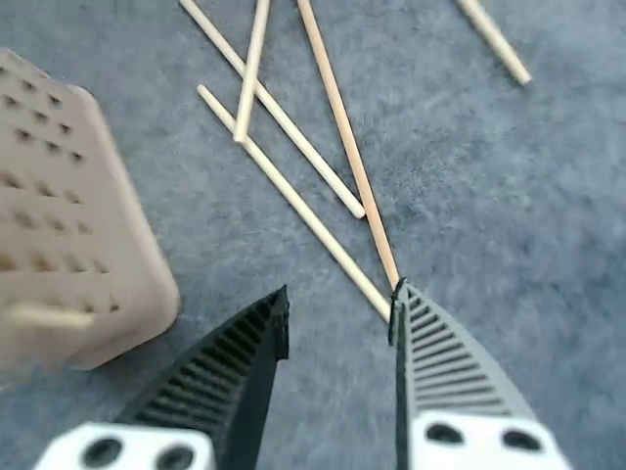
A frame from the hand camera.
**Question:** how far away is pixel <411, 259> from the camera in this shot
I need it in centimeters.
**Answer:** 19.7

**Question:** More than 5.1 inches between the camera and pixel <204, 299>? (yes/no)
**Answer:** yes

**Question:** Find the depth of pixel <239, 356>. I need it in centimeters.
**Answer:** 10.2

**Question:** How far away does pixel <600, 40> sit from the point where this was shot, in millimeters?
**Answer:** 189

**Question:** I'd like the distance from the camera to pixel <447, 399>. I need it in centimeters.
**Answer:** 8.4

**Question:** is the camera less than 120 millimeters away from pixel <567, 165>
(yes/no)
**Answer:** no

